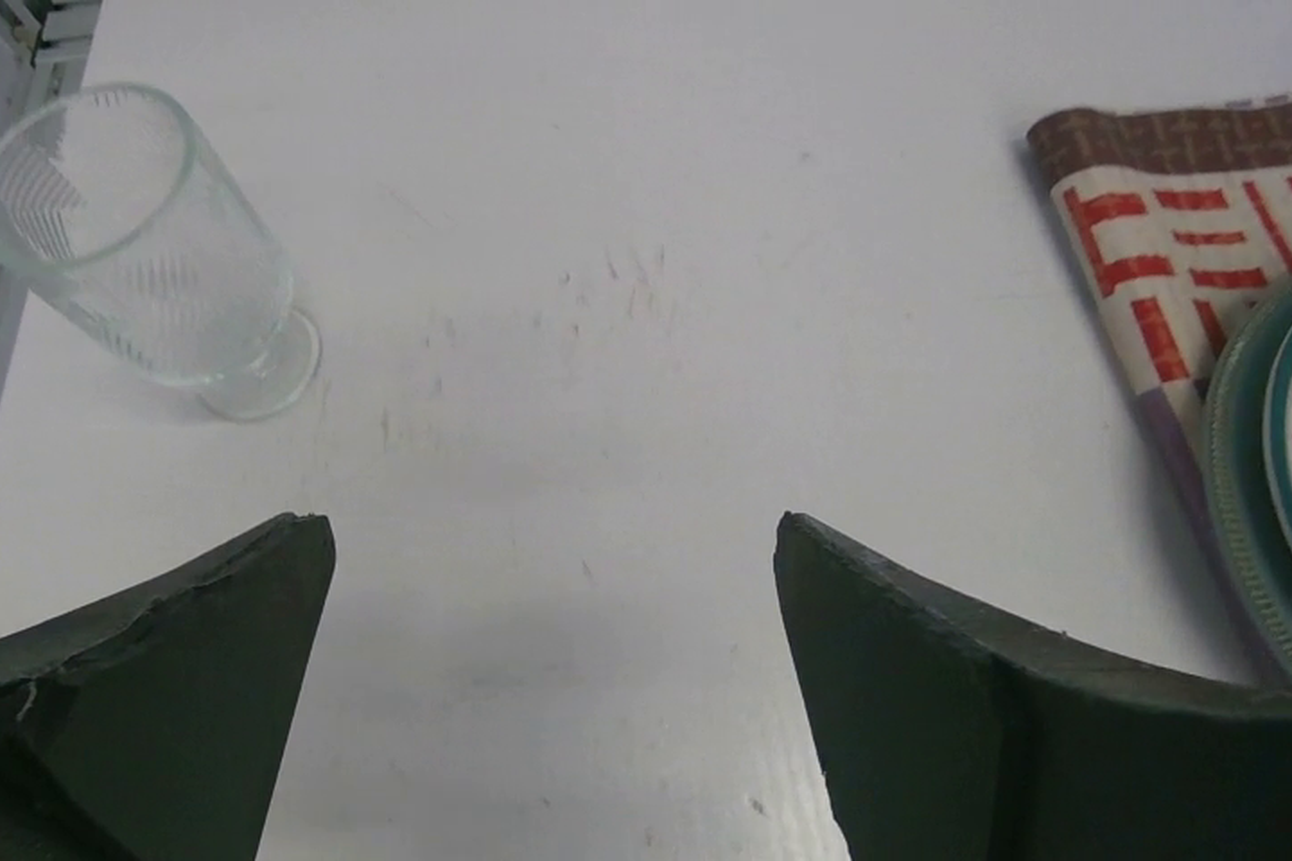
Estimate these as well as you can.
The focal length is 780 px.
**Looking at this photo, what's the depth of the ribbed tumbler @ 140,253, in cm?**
21.3 cm.

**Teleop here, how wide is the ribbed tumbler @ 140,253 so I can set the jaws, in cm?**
6.5 cm.

